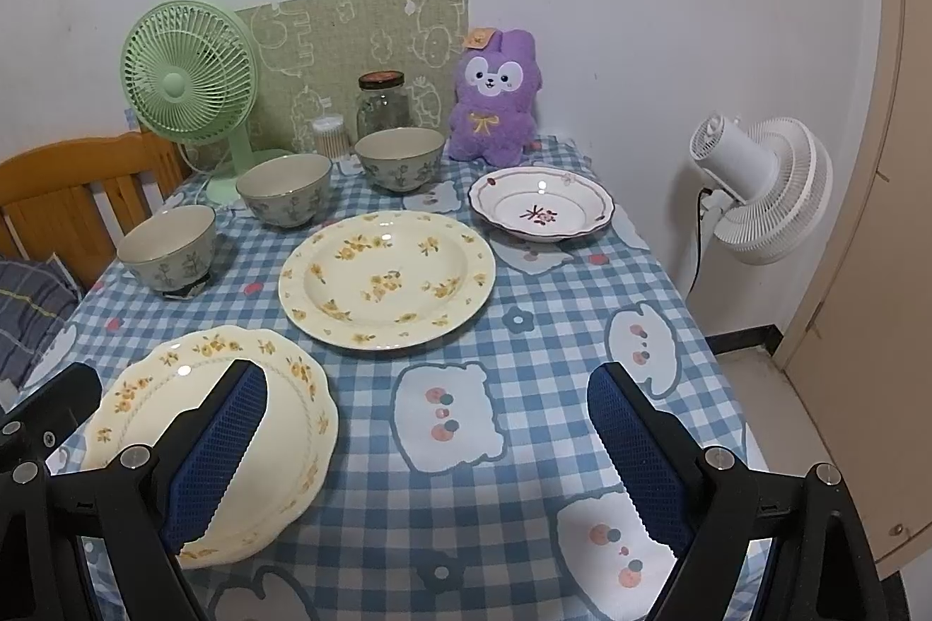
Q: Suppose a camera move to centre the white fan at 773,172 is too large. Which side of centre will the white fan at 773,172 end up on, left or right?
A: left
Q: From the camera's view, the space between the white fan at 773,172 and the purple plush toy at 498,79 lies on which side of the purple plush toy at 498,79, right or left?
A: right
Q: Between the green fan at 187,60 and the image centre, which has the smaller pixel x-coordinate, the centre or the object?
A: the object
